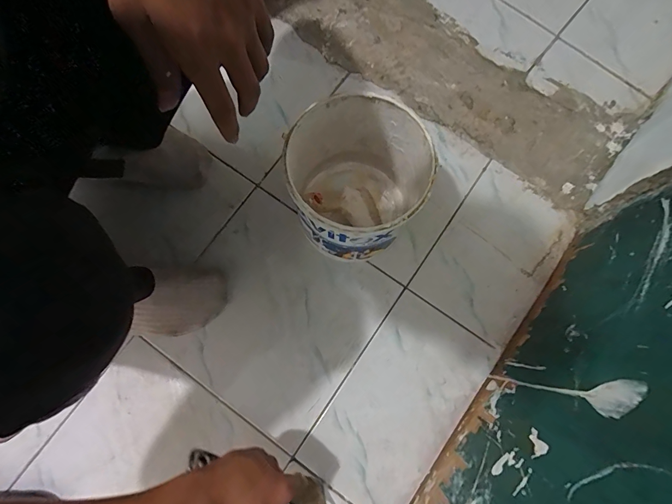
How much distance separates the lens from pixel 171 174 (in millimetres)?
583

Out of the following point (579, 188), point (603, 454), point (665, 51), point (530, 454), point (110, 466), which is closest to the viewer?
point (603, 454)

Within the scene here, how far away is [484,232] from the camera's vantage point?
1.920 feet

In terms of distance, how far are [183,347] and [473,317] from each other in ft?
1.473

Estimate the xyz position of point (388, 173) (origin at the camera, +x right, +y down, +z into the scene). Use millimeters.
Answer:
(87, -131, 593)

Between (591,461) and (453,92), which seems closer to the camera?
(591,461)

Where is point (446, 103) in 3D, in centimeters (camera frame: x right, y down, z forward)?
(19.8, -26.7, 64.1)

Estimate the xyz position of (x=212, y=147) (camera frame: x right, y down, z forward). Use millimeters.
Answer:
(-218, -184, 629)

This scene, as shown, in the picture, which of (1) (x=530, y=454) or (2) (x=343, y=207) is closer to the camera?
(1) (x=530, y=454)

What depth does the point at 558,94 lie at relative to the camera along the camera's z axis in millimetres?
643

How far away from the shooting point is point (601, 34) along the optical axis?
27.04 inches

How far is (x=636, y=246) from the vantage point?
0.410 m

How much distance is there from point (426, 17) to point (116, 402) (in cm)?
85.2

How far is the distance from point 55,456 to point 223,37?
57.8 cm

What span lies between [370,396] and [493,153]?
0.451 meters

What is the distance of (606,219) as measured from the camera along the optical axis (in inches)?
20.56

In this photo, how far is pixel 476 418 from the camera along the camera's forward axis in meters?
0.473

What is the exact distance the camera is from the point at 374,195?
59.8cm

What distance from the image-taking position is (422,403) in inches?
20.65

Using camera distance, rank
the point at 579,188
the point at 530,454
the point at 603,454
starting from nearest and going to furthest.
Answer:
1. the point at 603,454
2. the point at 530,454
3. the point at 579,188

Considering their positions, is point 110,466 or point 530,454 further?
point 110,466

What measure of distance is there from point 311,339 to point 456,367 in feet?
0.731

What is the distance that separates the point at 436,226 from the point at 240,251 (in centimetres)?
32.0
